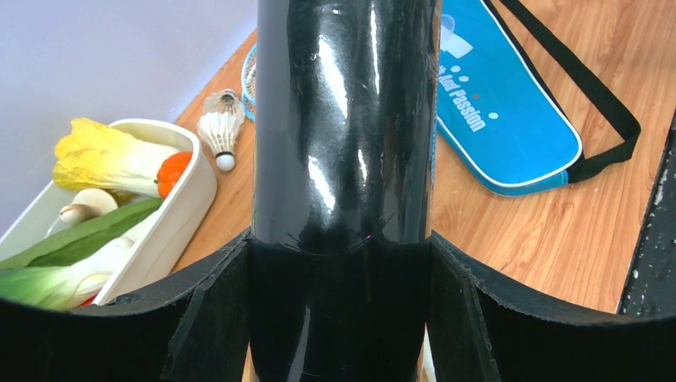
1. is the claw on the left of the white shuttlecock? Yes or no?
no
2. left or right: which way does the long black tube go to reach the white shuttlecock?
left
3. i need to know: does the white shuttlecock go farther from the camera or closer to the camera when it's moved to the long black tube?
closer
